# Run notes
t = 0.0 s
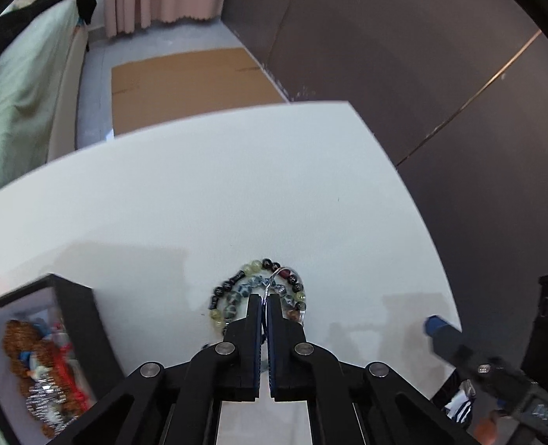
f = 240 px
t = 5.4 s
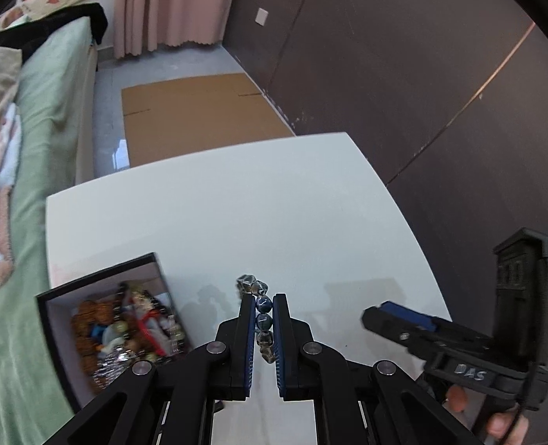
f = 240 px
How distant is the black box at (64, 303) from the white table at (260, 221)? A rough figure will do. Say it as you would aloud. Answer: two hundred three millimetres
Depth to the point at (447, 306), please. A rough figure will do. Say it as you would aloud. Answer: five hundred eighty-five millimetres
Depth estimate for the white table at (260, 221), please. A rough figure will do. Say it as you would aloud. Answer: two hundred fifty-three millimetres
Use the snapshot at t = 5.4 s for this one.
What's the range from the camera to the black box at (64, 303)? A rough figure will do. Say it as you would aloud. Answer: one hundred twenty-two millimetres
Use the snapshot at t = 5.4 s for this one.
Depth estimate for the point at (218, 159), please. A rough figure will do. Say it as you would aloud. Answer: two hundred seventy-four millimetres
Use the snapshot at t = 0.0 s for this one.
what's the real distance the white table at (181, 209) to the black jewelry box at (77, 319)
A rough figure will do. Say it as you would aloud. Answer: one hundred ten millimetres
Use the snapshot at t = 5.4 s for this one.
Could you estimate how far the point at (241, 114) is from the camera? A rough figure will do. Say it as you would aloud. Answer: nine hundred ninety-eight millimetres
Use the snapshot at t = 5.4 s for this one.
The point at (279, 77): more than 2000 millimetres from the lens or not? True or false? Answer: false
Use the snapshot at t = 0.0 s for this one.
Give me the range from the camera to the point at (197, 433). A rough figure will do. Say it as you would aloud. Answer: thirty-nine millimetres
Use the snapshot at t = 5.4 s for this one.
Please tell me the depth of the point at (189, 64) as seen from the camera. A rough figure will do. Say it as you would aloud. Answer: one thousand one hundred nine millimetres
